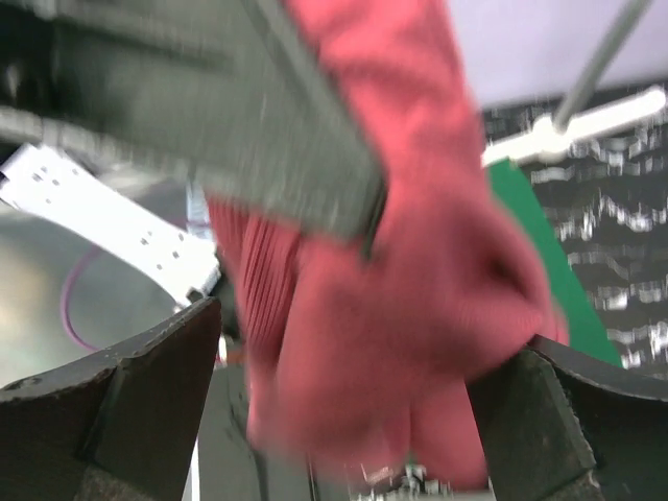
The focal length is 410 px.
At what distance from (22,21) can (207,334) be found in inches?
3.64

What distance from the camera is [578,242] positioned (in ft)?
1.75

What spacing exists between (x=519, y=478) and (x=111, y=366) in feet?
0.31

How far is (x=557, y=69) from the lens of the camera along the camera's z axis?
62.7 centimetres

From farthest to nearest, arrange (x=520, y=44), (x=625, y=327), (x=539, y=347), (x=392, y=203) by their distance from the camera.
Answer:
1. (x=520, y=44)
2. (x=625, y=327)
3. (x=539, y=347)
4. (x=392, y=203)

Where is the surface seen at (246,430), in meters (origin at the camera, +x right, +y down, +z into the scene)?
(-0.103, 0.198, 0.459)

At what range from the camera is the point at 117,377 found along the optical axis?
0.267ft

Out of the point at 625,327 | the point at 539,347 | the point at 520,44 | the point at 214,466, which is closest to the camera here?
the point at 539,347

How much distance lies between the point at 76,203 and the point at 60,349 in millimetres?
264

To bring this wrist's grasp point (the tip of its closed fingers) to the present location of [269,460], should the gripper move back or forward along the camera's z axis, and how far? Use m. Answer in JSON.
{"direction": "forward", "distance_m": 0.297}

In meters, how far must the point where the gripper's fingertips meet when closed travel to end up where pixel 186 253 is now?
0.28

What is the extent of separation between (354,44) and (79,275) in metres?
0.63

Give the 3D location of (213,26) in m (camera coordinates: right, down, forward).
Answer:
(-0.018, -0.033, 0.058)

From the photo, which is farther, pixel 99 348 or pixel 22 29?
pixel 99 348

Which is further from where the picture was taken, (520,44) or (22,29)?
(520,44)

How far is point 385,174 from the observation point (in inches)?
2.55

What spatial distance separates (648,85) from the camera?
2.120 ft

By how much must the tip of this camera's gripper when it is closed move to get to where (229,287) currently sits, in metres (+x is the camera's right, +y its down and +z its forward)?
(-0.102, 0.012, 0.241)

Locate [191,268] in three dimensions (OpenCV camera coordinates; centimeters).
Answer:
(-13.8, 1.3, 38.4)

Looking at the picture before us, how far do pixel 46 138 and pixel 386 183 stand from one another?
2.29 inches

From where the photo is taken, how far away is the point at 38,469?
2.43 inches

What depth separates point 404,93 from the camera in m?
0.07

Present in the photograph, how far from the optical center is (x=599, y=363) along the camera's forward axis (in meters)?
0.09

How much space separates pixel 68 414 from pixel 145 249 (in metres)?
0.34

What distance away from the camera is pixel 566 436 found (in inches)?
2.91

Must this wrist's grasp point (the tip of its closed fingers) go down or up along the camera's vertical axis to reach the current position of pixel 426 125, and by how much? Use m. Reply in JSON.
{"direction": "up", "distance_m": 0.042}

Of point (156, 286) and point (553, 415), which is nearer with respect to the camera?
point (553, 415)
